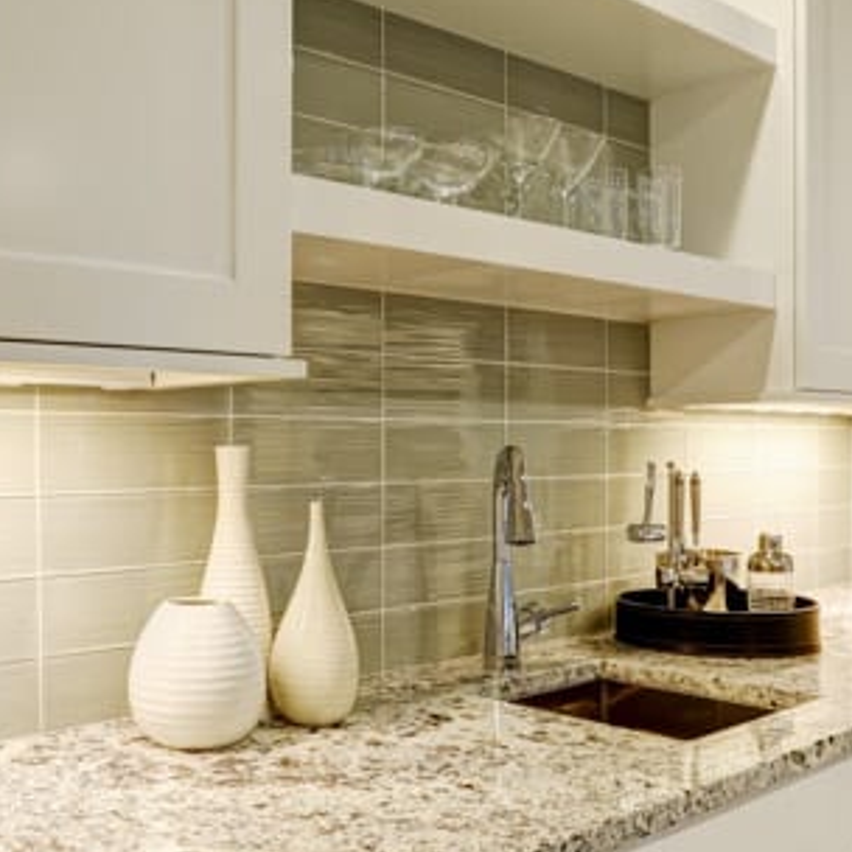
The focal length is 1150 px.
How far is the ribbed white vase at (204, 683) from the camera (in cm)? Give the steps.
Edge pixels: (195, 596), (195, 751)
True size ≈ 18.0 cm
Size in the image = 751 - 596 = 155 px
Distance = focal length * true size / size in the image = 1150 * 18.0 / 155 = 133.5 cm
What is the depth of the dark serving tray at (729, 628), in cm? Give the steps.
Edge pixels: (613, 618), (821, 629)
True size ≈ 35.1 cm
Size in the image = sqrt((821 - 613)^2 + (629 - 618)^2) = 208 px
Distance = focal length * true size / size in the image = 1150 * 35.1 / 208 = 194.1 cm
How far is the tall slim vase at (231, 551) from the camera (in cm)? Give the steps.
Edge pixels: (234, 443), (264, 659)
True size ≈ 28.1 cm
Size in the image = sqrt((264 - 234)^2 + (659 - 443)^2) = 218 px
Distance = focal length * true size / size in the image = 1150 * 28.1 / 218 = 148.2 cm
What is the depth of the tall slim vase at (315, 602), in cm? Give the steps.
Edge pixels: (315, 501), (313, 728)
True size ≈ 28.9 cm
Size in the image = sqrt((315 - 313)^2 + (728 - 501)^2) = 227 px
Distance = focal length * true size / size in the image = 1150 * 28.9 / 227 = 146.4 cm
